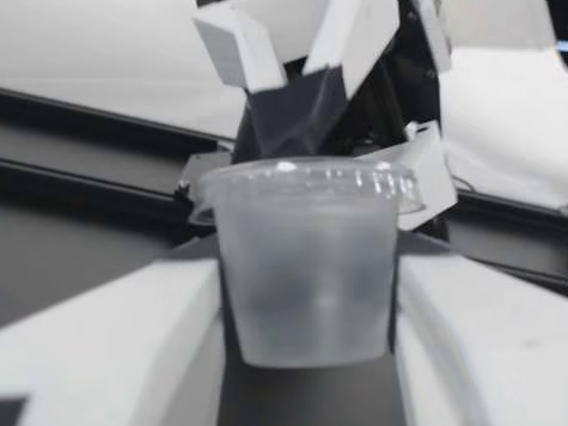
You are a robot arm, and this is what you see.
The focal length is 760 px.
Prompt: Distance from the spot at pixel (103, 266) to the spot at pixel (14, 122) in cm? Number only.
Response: 26.6

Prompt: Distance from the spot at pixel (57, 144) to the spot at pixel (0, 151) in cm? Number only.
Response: 5.7

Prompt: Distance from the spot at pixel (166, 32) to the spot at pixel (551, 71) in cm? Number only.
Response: 42.0

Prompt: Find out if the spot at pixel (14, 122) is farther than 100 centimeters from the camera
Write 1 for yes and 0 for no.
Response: 0

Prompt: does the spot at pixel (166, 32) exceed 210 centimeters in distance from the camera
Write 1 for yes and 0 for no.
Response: 0

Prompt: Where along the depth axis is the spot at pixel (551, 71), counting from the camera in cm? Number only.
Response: 79.7

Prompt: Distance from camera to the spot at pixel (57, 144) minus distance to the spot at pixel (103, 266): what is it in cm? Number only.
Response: 17.2

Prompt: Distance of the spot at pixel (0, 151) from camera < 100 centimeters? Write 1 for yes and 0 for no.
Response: 1

